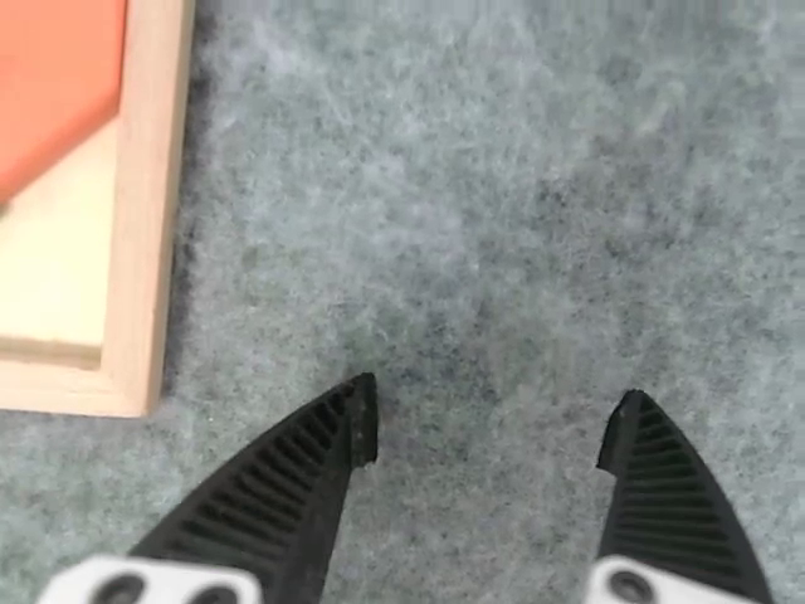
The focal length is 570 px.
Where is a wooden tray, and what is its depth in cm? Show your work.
Position in the image: (84, 233)
Edge pixels: (16, 197), (173, 210)
Apparent size = sqrt((173 - 16)^2 + (210 - 197)^2) = 158 px
Actual size ≈ 3.0 cm
Distance = focal length * actual size / apparent size = 570 * 3.0 / 158 = 10.8 cm
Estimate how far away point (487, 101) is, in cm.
11.9
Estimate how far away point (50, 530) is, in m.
0.121
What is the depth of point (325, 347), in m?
0.122
